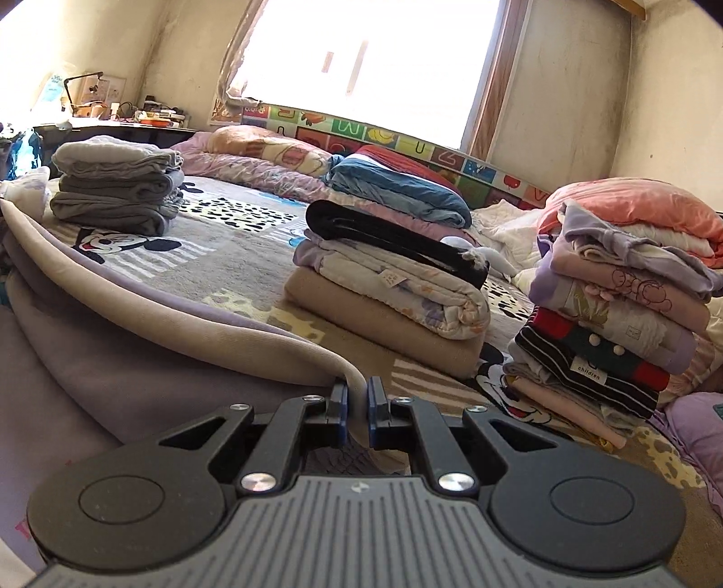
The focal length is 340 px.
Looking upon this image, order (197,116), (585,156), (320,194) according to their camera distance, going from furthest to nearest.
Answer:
1. (197,116)
2. (585,156)
3. (320,194)

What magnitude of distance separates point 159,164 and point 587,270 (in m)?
0.62

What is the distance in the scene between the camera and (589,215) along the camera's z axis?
286 millimetres

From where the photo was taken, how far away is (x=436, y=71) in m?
1.47

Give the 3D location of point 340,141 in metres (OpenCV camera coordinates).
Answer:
(-0.085, -0.820, 1.549)

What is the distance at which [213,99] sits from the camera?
1.59 m

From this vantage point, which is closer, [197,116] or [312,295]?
[312,295]

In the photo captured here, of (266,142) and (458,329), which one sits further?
(266,142)

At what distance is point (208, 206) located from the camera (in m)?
0.78

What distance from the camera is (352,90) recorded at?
1.55 meters

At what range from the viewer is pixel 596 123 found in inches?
51.28

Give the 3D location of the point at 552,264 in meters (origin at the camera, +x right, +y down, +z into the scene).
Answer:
(0.195, -0.040, 0.293)

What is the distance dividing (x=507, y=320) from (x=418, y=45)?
1.67 m

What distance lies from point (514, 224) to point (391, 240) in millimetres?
998

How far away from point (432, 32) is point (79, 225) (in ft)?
6.20

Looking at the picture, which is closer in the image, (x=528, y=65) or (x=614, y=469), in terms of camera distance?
(x=614, y=469)

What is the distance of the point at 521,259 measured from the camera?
3.463 ft

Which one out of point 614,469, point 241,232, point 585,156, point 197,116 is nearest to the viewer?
point 614,469

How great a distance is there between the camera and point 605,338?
280 mm

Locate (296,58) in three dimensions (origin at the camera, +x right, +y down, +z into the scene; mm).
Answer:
(-328, -1340, 1448)

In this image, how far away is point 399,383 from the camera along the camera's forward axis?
1.047 feet

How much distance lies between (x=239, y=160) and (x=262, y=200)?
37.1 centimetres

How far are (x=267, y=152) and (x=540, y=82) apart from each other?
1447 millimetres
